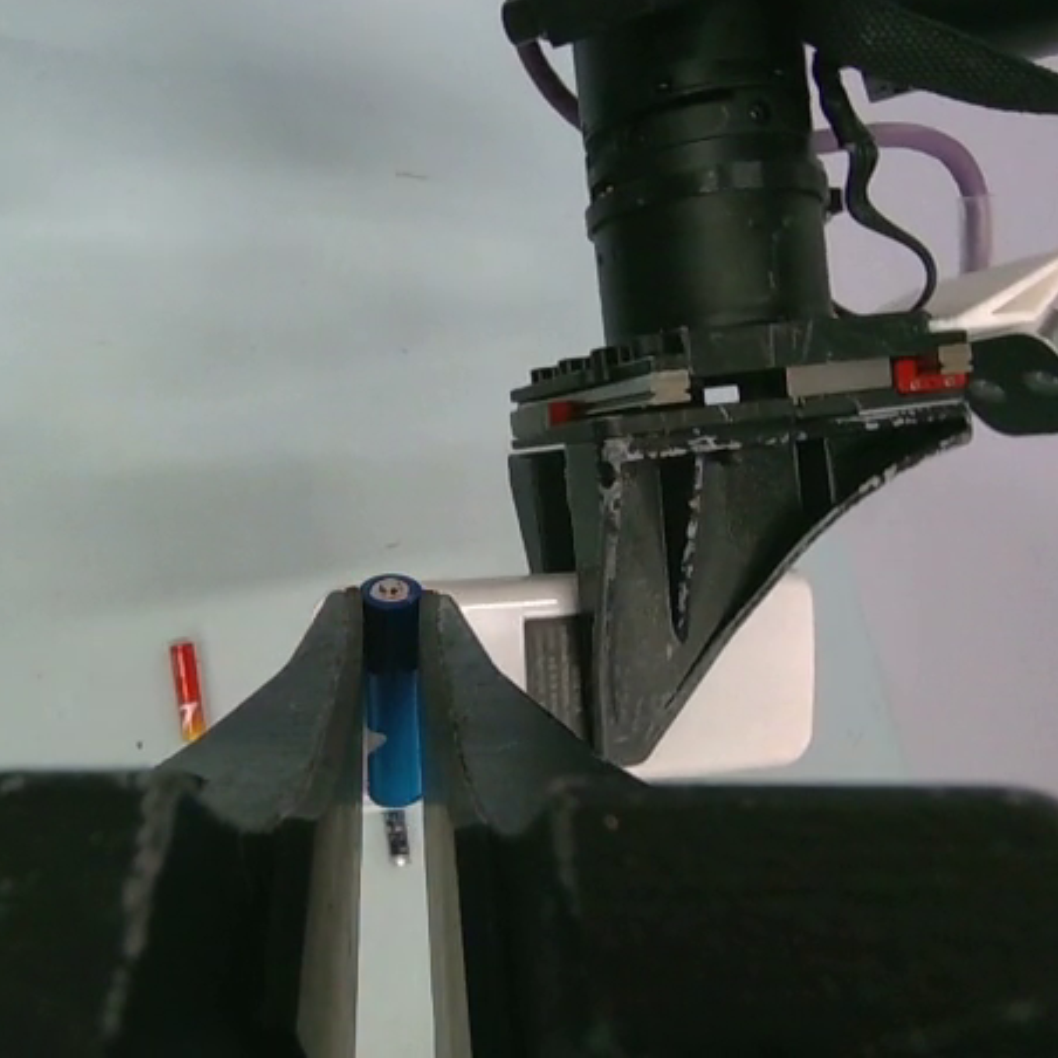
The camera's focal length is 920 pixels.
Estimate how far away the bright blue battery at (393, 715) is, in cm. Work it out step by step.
Actual size ≈ 3.9 cm
Endpoints: (393, 576), (393, 811)
Size in pixels = 811 − 576 = 235 px
Depth = focal length × actual size / size in pixels = 920 × 3.9 / 235 = 15.3 cm
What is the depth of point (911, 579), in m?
0.711
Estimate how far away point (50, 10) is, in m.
0.448
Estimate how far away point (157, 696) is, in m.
0.399
